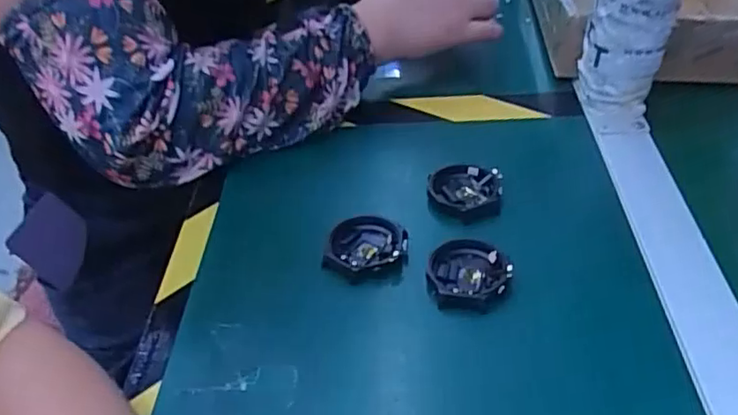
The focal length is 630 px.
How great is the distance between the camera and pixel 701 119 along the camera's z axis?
22.12 inches

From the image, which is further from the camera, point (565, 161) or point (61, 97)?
point (565, 161)

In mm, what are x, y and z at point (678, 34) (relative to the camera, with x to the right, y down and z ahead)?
(249, -138, 517)

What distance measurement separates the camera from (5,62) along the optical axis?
0.481 metres

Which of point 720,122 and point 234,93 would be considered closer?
point 234,93

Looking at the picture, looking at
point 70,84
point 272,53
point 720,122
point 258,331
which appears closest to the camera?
point 258,331

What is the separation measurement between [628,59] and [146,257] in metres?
0.457

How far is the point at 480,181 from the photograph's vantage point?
44.6 cm

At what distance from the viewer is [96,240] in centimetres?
62.1

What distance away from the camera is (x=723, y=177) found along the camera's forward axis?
58.6cm

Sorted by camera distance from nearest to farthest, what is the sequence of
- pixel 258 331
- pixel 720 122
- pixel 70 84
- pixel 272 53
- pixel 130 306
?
1. pixel 258 331
2. pixel 70 84
3. pixel 272 53
4. pixel 720 122
5. pixel 130 306

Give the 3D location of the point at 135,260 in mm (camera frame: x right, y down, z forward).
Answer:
(-228, 52, 612)

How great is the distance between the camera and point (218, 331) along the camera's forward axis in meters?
0.366

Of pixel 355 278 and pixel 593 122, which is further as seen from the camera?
pixel 593 122

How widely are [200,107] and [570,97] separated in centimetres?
31.4

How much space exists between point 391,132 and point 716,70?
279mm

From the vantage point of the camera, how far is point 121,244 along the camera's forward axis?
612 mm

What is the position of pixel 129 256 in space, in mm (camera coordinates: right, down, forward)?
(-234, 49, 613)

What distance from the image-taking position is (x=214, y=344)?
360 mm

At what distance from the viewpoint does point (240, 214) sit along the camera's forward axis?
45.3 centimetres

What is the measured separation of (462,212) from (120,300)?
0.381 metres

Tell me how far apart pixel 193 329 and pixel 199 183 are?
136mm

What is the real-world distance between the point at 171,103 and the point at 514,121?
266 mm
